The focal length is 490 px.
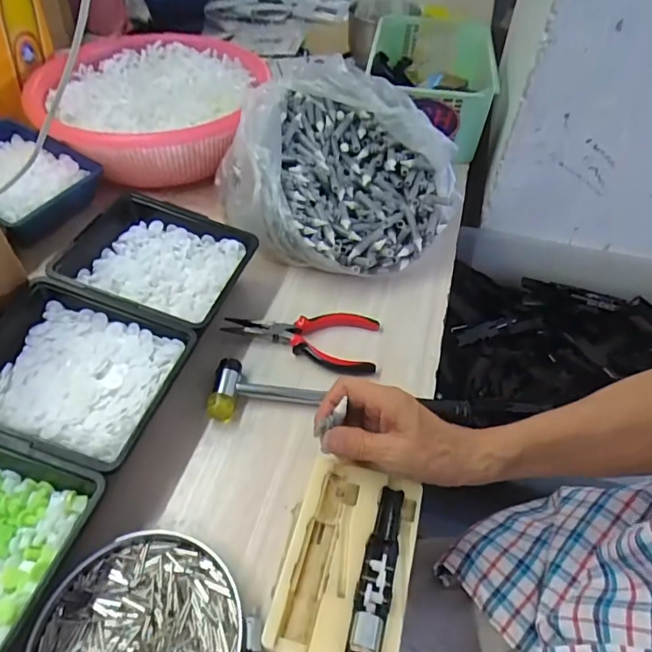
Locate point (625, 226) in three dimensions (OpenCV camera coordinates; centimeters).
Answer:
(42.0, -13.9, 68.6)

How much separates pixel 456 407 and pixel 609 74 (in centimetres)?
42.9

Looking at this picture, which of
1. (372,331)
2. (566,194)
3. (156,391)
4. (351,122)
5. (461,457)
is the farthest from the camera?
(566,194)

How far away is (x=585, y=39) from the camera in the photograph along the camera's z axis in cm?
53.5

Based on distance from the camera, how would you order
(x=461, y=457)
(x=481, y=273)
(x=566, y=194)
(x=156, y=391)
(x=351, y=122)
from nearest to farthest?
(x=461, y=457) < (x=156, y=391) < (x=351, y=122) < (x=566, y=194) < (x=481, y=273)

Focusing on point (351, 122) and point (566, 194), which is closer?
point (351, 122)

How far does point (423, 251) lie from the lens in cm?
56.1

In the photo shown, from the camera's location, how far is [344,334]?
1.704 ft

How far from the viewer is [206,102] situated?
700 millimetres

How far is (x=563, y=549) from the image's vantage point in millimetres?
434

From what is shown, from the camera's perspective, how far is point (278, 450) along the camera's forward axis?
0.44 meters

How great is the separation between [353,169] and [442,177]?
4.11 inches

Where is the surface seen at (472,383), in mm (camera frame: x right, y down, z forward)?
(211, 83, 704)

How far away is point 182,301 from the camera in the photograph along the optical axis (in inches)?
19.63

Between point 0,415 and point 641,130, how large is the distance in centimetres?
74.7

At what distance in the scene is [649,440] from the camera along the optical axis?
37.1cm

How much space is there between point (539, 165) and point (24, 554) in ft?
2.35

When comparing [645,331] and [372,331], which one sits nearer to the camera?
[372,331]

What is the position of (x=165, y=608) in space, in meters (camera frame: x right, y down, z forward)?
(-0.112, 0.197, 0.341)

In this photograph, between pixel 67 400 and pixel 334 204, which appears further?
pixel 334 204

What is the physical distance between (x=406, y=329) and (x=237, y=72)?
0.49 m

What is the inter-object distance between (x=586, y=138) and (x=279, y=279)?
1.418 ft

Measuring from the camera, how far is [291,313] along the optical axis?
51.9 centimetres
